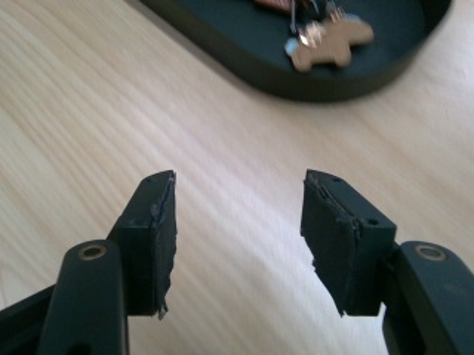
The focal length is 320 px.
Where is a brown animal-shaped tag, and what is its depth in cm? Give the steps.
Pixel: (328, 39)
Endpoints: (288, 50), (371, 38)
Size in the image = √((371 − 288)² + (50 − 38)²) = 84 px
Physical size ≈ 5.7 cm
Depth = focal length × physical size ÷ size in the image = 320 × 5.7 ÷ 84 = 21.7 cm
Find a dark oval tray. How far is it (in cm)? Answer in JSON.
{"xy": [402, 17], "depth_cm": 22.3}
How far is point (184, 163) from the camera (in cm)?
19.6
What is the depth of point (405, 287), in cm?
6.3
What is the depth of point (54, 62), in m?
0.233
